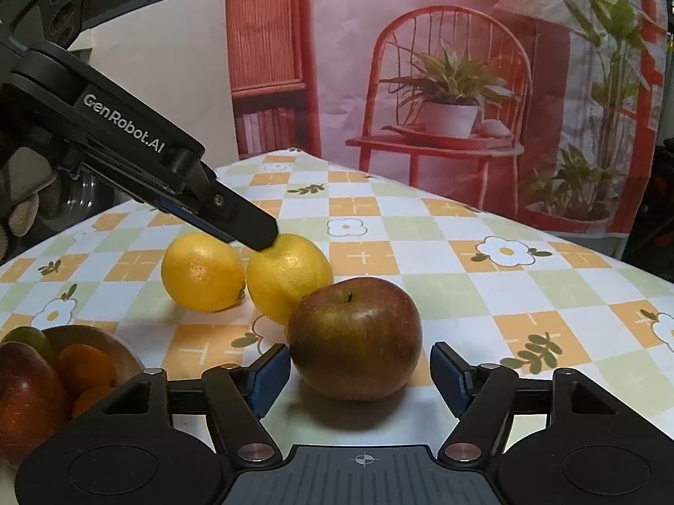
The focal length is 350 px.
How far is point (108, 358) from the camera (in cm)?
15.9
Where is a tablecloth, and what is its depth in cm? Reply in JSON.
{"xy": [517, 295], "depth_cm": 25.0}
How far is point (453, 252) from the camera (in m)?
0.305
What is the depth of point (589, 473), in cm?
4.3
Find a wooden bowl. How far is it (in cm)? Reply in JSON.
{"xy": [108, 340], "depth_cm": 16.8}
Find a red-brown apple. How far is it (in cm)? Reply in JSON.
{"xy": [353, 333], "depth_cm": 14.5}
